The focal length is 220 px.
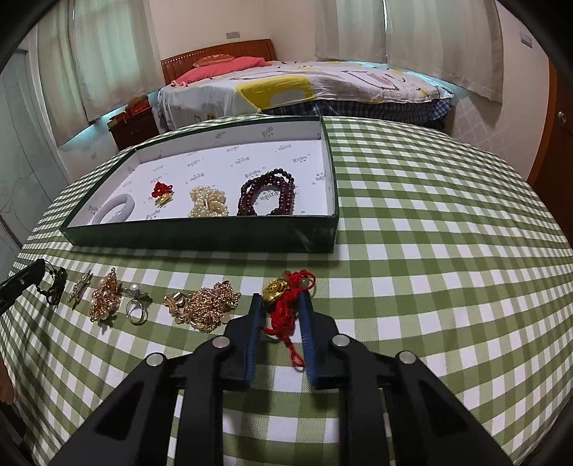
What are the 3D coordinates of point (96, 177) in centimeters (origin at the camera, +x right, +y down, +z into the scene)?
(-43.4, -16.3, 36.6)

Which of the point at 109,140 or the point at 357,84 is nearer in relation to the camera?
the point at 357,84

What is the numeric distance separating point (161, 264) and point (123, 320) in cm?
5.7

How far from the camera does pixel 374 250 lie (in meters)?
0.148

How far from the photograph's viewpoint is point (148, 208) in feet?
0.716

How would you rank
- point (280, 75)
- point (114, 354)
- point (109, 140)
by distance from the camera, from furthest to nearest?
point (109, 140), point (280, 75), point (114, 354)

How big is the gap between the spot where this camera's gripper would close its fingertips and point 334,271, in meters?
0.043

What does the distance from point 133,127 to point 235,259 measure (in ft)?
7.162

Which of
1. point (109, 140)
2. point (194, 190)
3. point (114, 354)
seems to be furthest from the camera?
point (109, 140)

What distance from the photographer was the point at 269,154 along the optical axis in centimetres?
25.8

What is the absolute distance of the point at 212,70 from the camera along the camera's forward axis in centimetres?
145.4

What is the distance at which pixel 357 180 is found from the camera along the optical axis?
0.207 m

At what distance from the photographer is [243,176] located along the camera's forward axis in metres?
0.230

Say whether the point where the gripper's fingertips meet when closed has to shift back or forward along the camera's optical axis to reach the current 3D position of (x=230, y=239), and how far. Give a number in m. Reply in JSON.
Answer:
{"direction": "forward", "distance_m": 0.020}

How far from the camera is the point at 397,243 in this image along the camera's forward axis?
149 mm

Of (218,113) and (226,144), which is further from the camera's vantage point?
(218,113)

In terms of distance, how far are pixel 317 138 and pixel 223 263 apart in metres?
0.222

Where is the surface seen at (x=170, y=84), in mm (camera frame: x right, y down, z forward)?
(-1096, -1631, 1563)

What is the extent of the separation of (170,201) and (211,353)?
0.648 ft

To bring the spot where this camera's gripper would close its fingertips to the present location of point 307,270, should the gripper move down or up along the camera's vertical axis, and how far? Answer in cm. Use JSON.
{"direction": "up", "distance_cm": 2.1}

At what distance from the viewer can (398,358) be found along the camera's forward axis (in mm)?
63

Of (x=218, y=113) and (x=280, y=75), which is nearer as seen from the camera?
(x=280, y=75)

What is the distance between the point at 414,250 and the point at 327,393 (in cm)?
11.8

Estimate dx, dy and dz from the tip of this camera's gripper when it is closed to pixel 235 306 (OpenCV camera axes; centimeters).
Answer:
(-2.8, 0.1, 0.2)

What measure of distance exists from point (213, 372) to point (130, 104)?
2.376 metres

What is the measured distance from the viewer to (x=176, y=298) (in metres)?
0.137

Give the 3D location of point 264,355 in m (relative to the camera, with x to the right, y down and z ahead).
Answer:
(-0.008, 0.060, 0.110)
